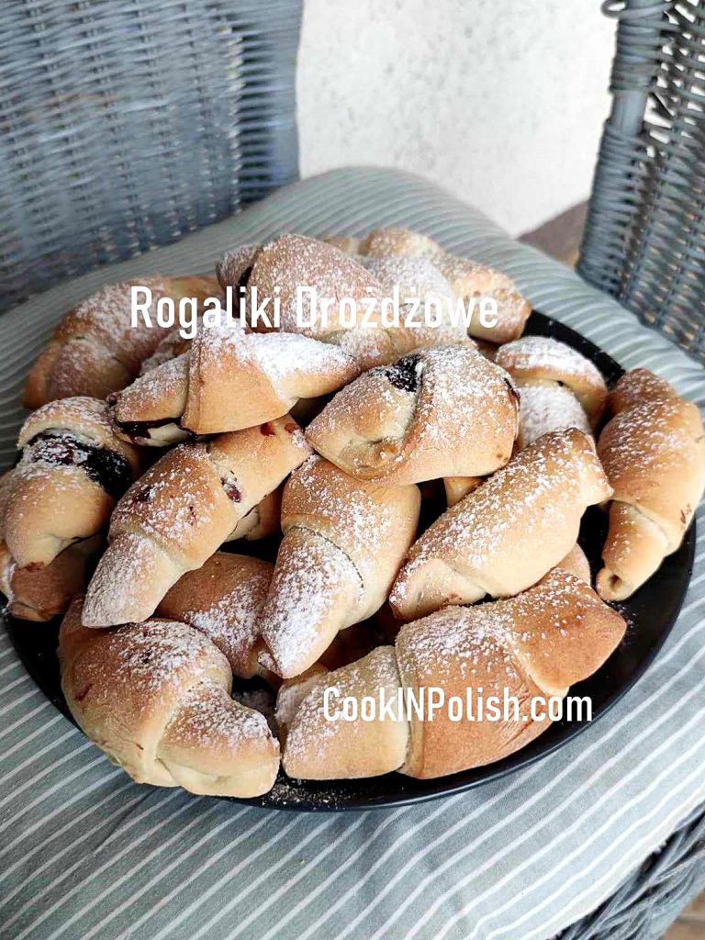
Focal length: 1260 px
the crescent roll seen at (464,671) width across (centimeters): 5.1
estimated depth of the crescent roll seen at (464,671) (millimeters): 412
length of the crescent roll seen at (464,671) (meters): 0.120
